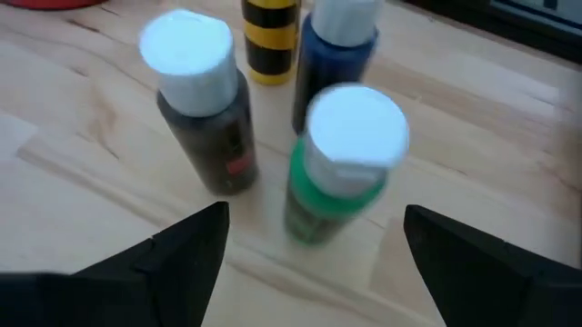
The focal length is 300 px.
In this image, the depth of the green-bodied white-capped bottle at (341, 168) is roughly 7.2 cm.
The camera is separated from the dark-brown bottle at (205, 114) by 9.9 cm.
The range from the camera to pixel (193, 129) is 10.3 cm.
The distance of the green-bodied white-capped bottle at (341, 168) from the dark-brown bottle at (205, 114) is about 5.3 cm.
